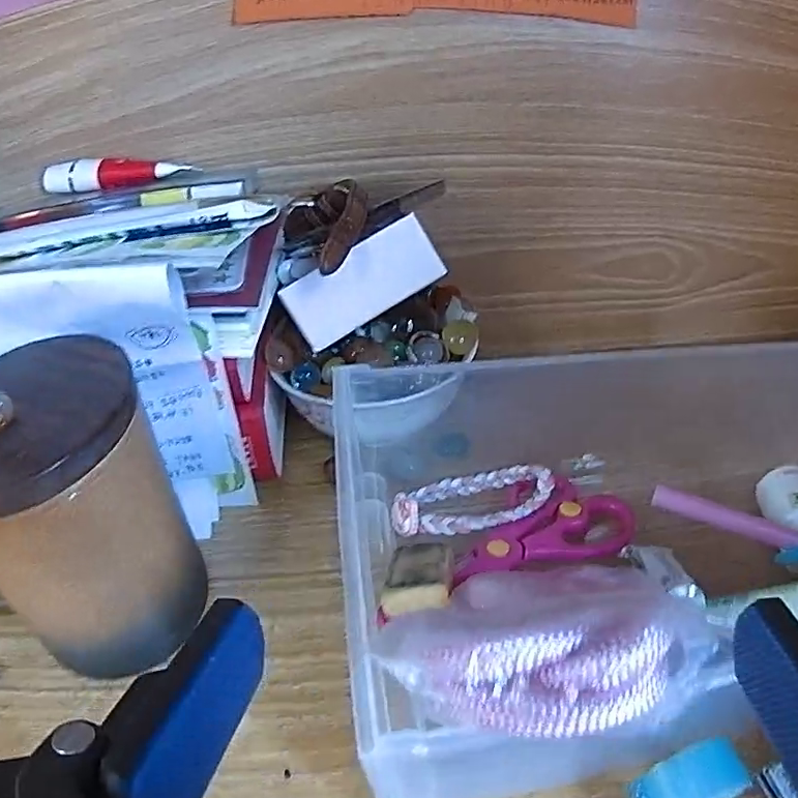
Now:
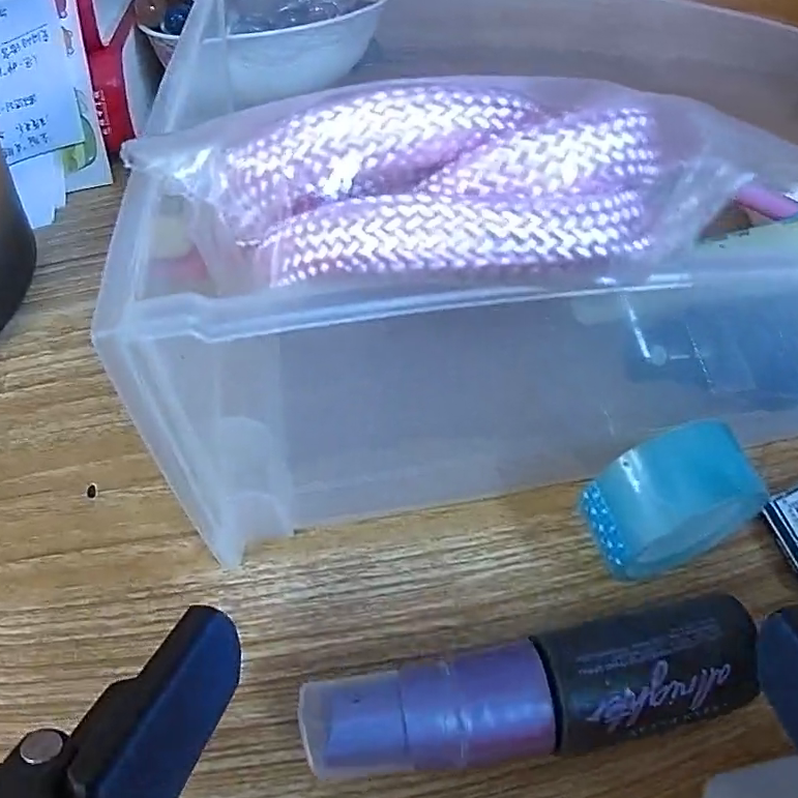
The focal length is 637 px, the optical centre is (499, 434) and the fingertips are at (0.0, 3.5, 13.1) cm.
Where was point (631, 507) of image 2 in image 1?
[658, 797]
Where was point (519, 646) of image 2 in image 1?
out of view
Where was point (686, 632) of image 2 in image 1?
out of view
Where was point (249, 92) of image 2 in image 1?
[371, 440]
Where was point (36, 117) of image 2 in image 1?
[193, 452]
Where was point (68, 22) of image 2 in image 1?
[219, 384]
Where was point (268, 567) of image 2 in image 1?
out of view
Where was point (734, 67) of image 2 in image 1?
[762, 377]
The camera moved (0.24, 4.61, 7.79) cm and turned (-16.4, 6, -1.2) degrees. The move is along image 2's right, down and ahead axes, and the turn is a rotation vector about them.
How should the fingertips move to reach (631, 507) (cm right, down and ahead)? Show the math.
In image 1: (658, 797)
Lens distortion: too large to triangulate
Depth by eye ≈ 12.3 cm
Right of the camera = (x - centre x) * depth / focal length = (631 - 499) * 12.3 / 637 = 2.5 cm
Down from the camera = (y - centre y) * depth / focal length = (507 - 434) * 12.3 / 637 = 1.4 cm
From the fingertips = (right, down, depth) - fingertips = (2.5, 1.4, 12.3) - (0.0, 3.5, 13.1) = (2.5, -2.1, -0.8) cm
Is that point where the fingertips would close? no
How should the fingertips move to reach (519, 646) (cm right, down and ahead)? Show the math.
In image 1: out of view, so can't triangulate
Depth by eye ≈ 11.3 cm
Right of the camera = (x - centre x) * depth / focal length = (519 - 499) * 11.3 / 637 = 0.4 cm
Down from the camera = (y - centre y) * depth / focal length = (646 - 434) * 11.3 / 637 = 3.8 cm
From the fingertips = (right, down, depth) - fingertips = (0.4, 3.8, 11.3) - (0.0, 3.5, 13.1) = (0.4, 0.3, -1.8) cm
Is that point where the fingertips would close? yes
